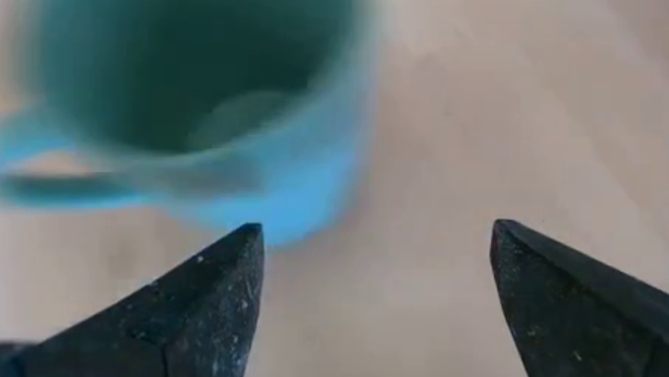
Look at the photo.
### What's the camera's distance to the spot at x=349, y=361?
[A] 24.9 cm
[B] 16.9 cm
[B] 16.9 cm

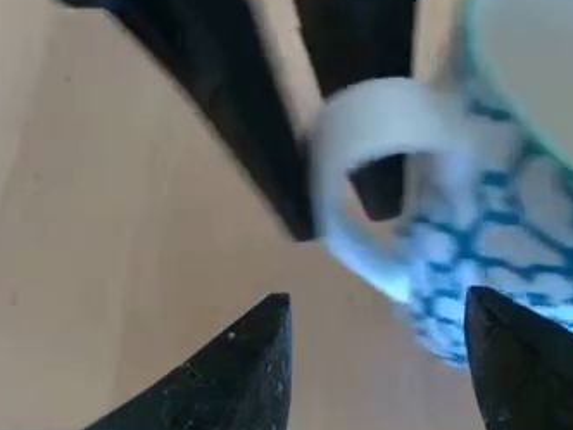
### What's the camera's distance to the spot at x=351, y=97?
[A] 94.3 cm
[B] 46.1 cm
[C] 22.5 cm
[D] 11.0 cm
[D] 11.0 cm

